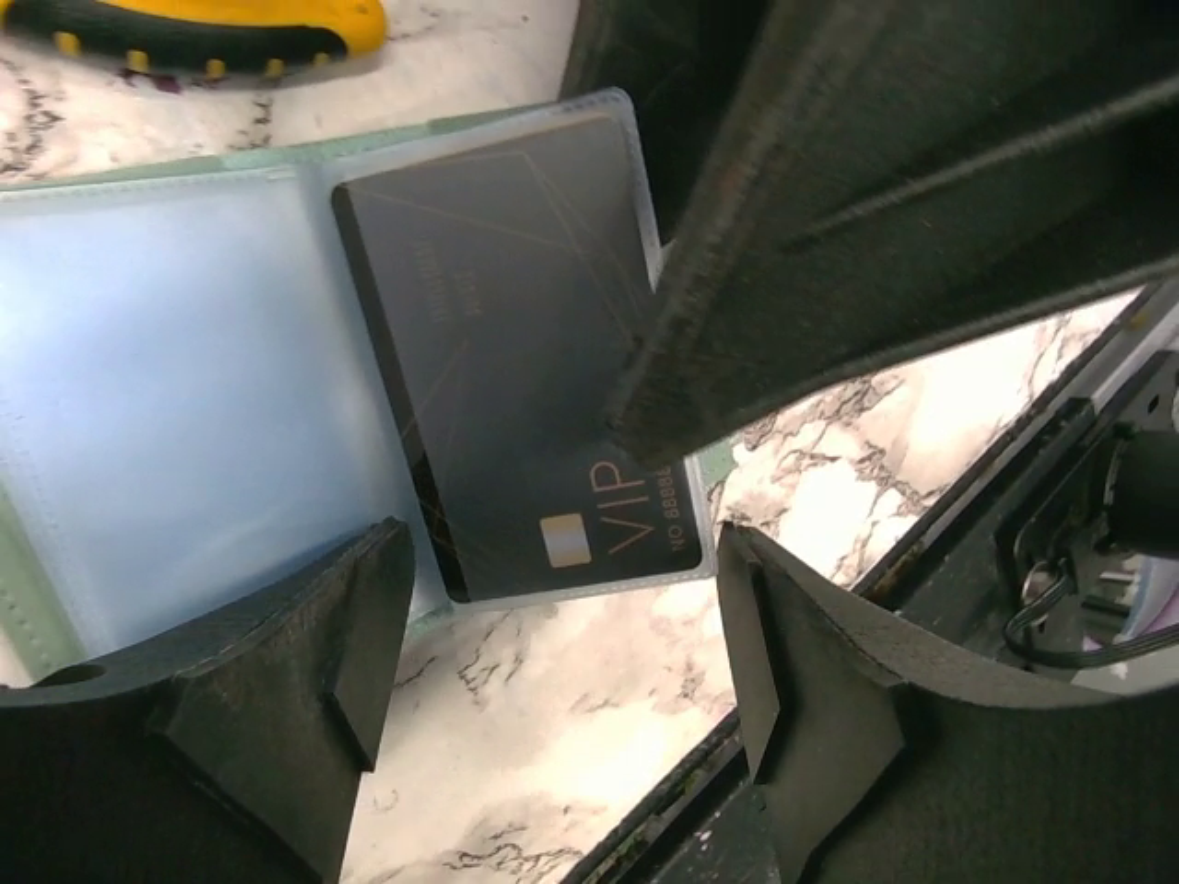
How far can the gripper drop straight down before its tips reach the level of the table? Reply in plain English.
To bring its tips level with the table, the hand must descend 29 millimetres.
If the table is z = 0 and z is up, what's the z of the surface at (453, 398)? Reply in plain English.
Relative to the table, the height of the surface at (453, 398) is 27 millimetres.
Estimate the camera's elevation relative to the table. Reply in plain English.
The camera is 153 millimetres above the table.
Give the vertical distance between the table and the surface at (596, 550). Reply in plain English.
The surface at (596, 550) is 42 millimetres above the table.
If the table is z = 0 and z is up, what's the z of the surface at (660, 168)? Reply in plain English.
Relative to the table, the height of the surface at (660, 168) is 45 millimetres.
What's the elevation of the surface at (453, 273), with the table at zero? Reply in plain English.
Relative to the table, the height of the surface at (453, 273) is 32 millimetres.
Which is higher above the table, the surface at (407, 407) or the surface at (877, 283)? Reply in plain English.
The one that's higher is the surface at (877, 283).
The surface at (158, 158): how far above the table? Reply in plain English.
Measured up from the table, the surface at (158, 158) is at 0 millimetres.
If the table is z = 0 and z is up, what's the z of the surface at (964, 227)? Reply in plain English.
The surface at (964, 227) is 105 millimetres above the table.
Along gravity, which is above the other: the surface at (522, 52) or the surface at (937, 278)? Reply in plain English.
The one that's higher is the surface at (937, 278).
